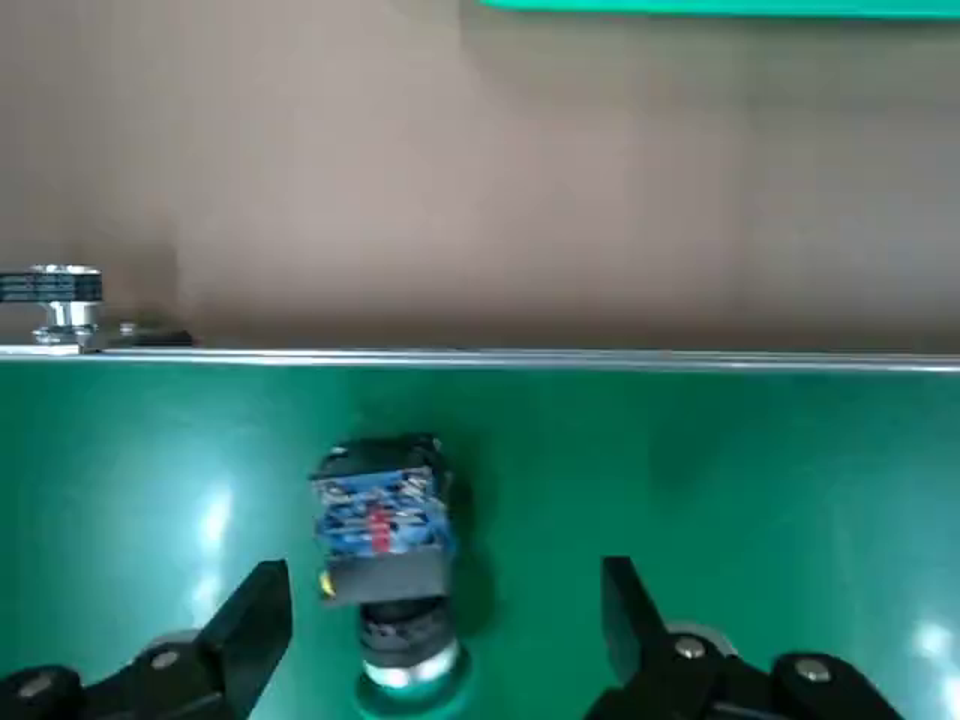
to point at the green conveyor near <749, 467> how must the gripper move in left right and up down Right by 9.5 centimeters, then up by 1.7 centimeters.
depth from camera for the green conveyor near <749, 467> Roughly 18.7 centimeters.
